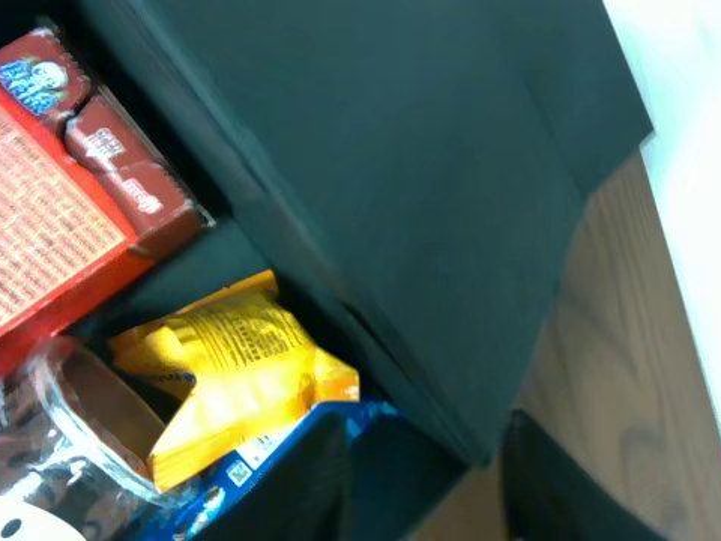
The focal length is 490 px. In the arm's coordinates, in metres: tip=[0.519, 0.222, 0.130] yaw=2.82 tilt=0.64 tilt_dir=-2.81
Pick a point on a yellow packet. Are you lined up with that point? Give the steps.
Yellow packet: pixel (229, 353)
Where the gripper would land if lowered straight down: (298, 359)
Error right in the image ≈ -0.021 m
Error up in the image ≈ 0.003 m
Image right, in the arm's axes = (cos(yaw), sin(yaw)) = (cos(2.82), sin(2.82)) = (-0.949, 0.316)
Image up, in the arm's axes = (-sin(yaw), cos(yaw)) = (-0.316, -0.949)
Move = error right · image right + error up · image up = -0.021 · (-0.949, 0.316) + 0.003 · (-0.316, -0.949) = (0.019, -0.009) m
New position = tip + move = (0.519, 0.222) + (0.019, -0.009) = (0.538, 0.213) m
Length of the move = √(0.019² + (-0.009)²) = 0.021 m
Lined up (within 0.02 m)? 0.021 ≥ 0.02, so no
